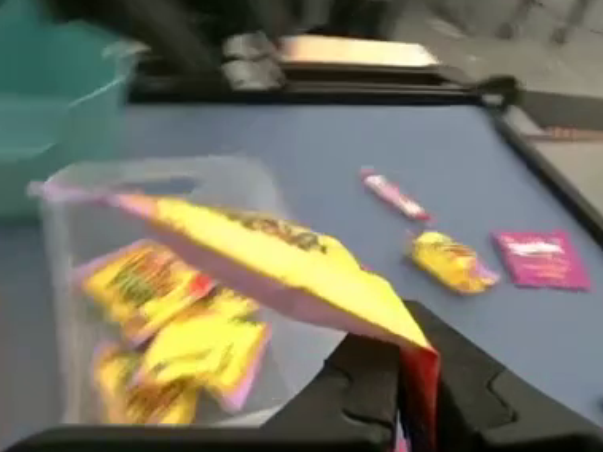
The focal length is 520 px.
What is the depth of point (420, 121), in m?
0.642
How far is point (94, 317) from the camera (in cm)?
34.1
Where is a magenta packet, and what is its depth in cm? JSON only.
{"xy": [541, 258], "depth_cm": 50.4}
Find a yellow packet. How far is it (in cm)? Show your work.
Pixel: (441, 257)
Endpoints: (416, 239), (487, 286)
Span in the image = √((487 − 416)² + (286 − 239)²) = 85 px
Physical span ≈ 7.3 cm
Depth = focal length × physical span ÷ span in the image = 520 × 7.3 ÷ 85 = 44.7 cm
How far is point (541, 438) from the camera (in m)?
0.045
